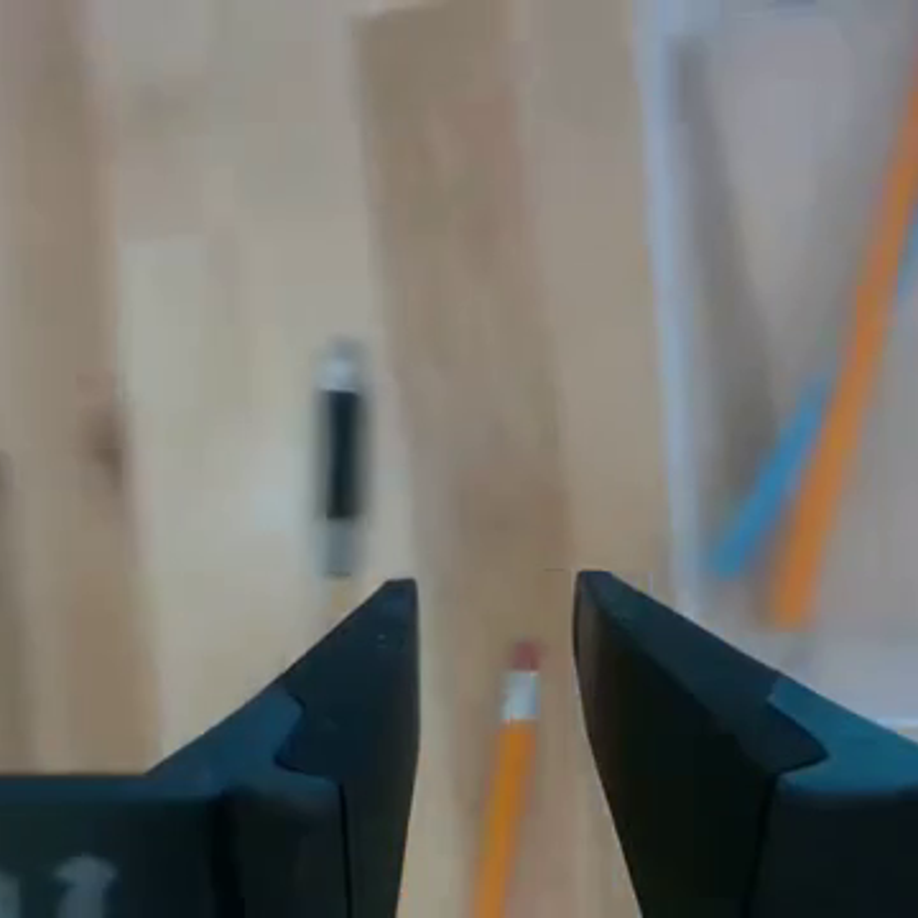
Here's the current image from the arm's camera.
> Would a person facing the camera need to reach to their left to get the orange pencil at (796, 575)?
yes
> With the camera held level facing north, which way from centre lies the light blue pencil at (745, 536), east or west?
east
